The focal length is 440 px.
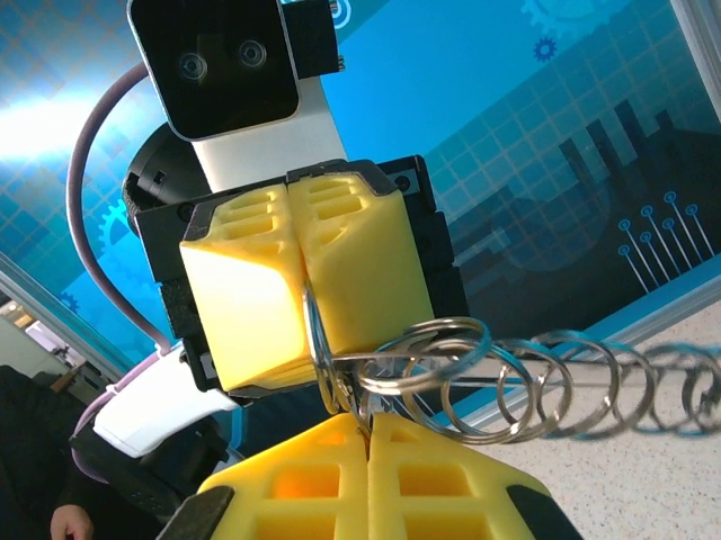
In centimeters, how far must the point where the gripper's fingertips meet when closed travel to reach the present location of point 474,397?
77.5

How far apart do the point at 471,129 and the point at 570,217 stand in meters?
0.211

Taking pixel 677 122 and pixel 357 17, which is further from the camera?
pixel 677 122

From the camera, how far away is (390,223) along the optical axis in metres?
0.091

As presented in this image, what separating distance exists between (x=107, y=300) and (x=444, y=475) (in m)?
0.808

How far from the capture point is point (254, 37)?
13.3cm

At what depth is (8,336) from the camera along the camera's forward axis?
4.457m

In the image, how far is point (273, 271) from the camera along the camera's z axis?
0.251ft

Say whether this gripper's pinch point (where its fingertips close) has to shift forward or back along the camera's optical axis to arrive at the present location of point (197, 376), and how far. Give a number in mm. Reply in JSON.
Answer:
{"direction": "forward", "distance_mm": 67}

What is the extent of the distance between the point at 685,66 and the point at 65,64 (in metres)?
0.838

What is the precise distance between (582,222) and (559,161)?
4.22 inches

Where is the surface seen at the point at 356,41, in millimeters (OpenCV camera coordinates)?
(-7, -310, 581)

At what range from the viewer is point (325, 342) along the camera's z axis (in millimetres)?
75

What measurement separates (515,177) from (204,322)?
640 millimetres

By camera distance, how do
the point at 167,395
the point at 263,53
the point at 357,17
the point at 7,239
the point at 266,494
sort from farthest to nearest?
the point at 7,239 > the point at 357,17 > the point at 167,395 > the point at 263,53 > the point at 266,494

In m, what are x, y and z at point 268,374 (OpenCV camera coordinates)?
(-0.018, 0.019, 0.085)

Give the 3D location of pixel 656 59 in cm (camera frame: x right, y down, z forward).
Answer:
(39.4, -28.9, 58.5)

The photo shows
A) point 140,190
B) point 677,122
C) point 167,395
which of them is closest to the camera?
point 140,190

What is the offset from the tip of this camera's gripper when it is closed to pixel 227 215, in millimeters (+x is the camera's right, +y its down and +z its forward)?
(-35, -49, 17)

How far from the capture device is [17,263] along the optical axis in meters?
0.717

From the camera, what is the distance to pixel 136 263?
0.716 meters

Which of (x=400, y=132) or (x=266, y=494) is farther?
(x=400, y=132)

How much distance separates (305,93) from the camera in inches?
5.85

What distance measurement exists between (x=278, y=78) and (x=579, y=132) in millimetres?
610

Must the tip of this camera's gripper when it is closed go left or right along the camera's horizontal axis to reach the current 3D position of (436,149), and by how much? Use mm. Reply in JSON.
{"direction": "right", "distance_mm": 107}

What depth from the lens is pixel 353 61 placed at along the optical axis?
59.1 cm
